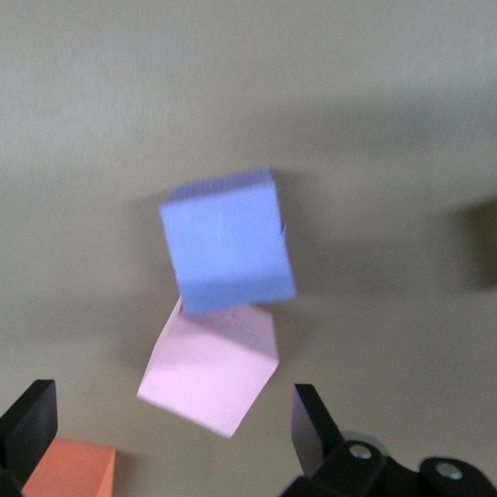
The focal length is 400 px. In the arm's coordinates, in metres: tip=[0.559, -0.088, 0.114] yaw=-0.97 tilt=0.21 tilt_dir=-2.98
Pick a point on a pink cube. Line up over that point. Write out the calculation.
Pink cube: at (209, 368)
Spot straight below the gripper: (191, 335)
Offset right in the image ≈ 0.010 m
Offset up in the image ≈ -0.021 m
Image right, in the arm's axes = (cos(yaw), sin(yaw)) = (cos(-0.97), sin(-0.97)) = (0.565, -0.825)
Image up, in the arm's axes = (-sin(yaw), cos(yaw)) = (0.825, 0.565)
Move = offset right * image right + offset up * image up = 0.010 * (0.565, -0.825) + (-0.021) * (0.825, 0.565) = (-0.012, -0.020) m
Target = tip + move = (0.559, -0.088) + (-0.012, -0.020) = (0.547, -0.108) m
Length of the move = sqrt((-0.012)^2 + (-0.020)^2) = 0.023 m
Lined up already (within 0.02 m)? 0.023 >= 0.02, so no
